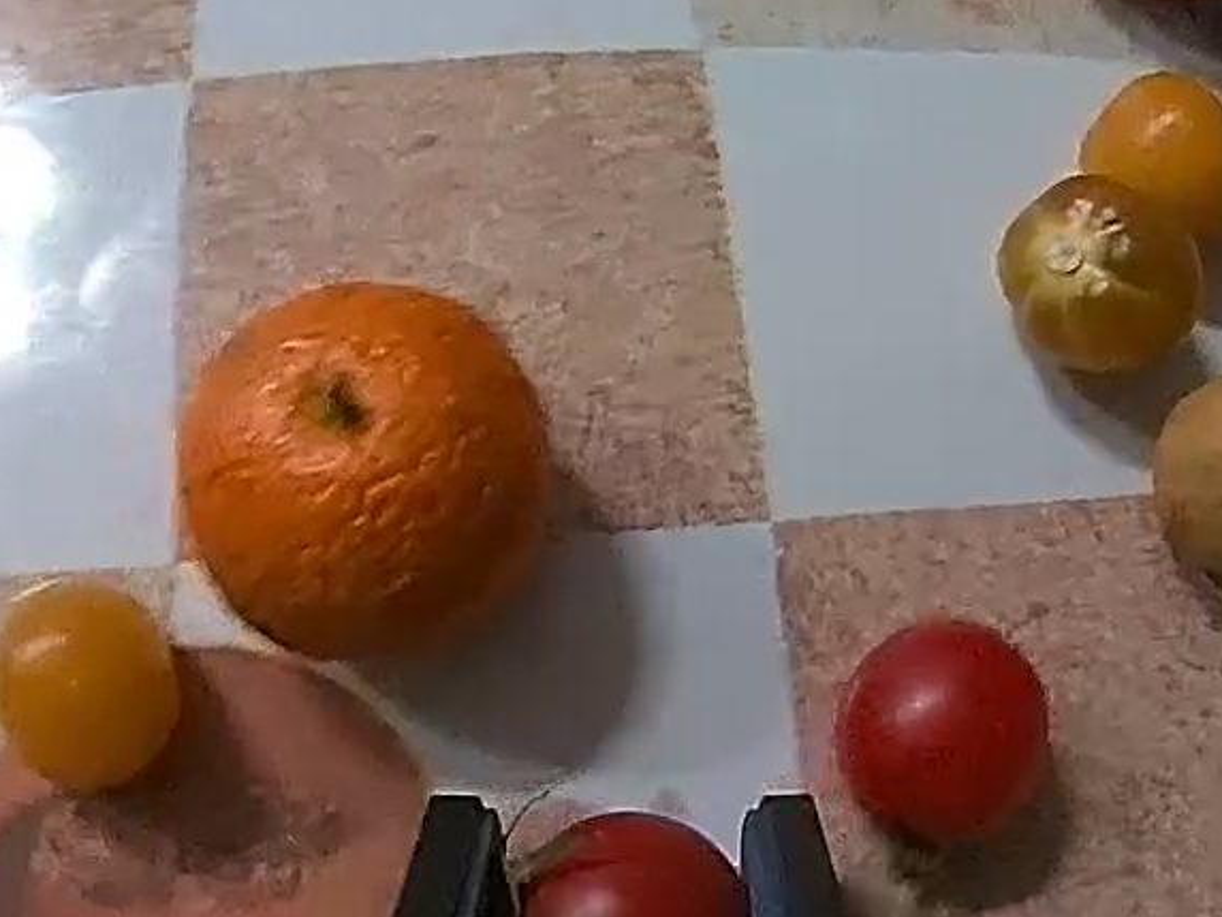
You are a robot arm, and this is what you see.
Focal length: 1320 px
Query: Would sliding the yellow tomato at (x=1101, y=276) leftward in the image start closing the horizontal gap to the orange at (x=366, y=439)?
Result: Yes
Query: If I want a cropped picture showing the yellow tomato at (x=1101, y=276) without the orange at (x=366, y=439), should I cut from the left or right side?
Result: Left
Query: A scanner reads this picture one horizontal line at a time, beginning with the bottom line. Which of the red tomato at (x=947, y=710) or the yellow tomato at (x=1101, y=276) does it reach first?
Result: The red tomato
